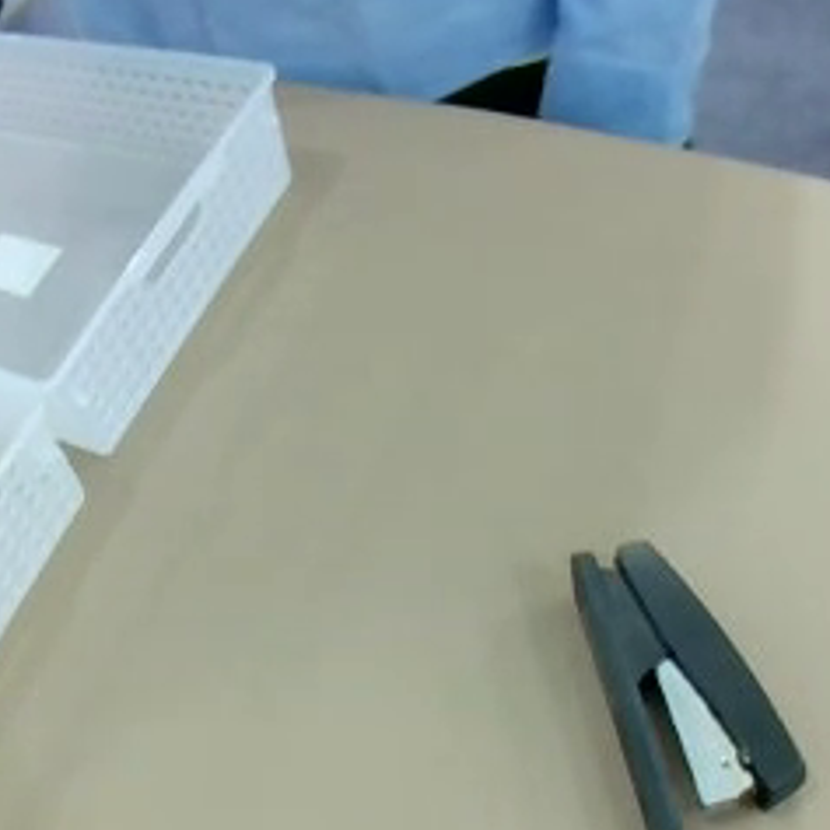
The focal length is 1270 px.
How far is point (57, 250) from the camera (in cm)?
69.0
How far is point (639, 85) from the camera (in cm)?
63.7
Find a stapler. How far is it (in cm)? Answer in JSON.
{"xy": [656, 642], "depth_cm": 46.9}
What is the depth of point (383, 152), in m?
0.66
